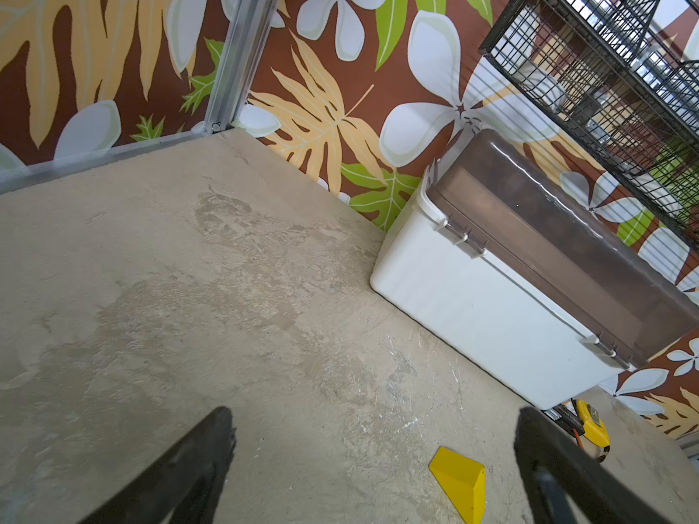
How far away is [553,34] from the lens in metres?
0.374

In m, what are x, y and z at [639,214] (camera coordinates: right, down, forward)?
(0.486, -0.074, 0.449)

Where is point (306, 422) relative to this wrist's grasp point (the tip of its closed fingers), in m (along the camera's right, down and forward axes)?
(-0.040, 0.066, 0.137)

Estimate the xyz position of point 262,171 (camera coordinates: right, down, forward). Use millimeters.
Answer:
(-125, -123, 441)

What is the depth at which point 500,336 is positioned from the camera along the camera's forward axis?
1.158 ft

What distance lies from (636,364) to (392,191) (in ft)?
1.337

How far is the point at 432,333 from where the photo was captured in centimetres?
38.8

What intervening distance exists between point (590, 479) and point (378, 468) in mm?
207

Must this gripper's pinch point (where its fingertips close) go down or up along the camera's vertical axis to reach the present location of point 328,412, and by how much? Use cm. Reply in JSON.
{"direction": "down", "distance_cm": 6.6}

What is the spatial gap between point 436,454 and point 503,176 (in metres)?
0.257

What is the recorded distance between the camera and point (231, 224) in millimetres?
334

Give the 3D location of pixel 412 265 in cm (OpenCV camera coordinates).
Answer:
(7.5, 0.4, 34.1)

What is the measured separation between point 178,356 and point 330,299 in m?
0.155

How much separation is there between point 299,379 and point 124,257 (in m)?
0.165

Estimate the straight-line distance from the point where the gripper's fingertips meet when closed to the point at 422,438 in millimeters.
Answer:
218

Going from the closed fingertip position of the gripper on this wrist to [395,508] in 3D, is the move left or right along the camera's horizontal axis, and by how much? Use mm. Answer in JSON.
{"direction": "right", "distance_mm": 28}

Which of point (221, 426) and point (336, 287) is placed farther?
point (336, 287)

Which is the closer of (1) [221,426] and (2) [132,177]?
(1) [221,426]

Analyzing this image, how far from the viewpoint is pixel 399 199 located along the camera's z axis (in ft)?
1.756

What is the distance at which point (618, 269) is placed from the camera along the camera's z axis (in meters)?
0.282

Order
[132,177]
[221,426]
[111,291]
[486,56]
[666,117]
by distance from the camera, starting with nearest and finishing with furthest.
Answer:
[221,426]
[111,291]
[132,177]
[486,56]
[666,117]

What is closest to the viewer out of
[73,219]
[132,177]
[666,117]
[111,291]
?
[111,291]

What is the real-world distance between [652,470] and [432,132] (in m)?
0.660

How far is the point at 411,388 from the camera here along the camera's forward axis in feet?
1.011

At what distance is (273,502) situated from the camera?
0.619 ft

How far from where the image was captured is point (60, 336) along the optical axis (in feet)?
0.636
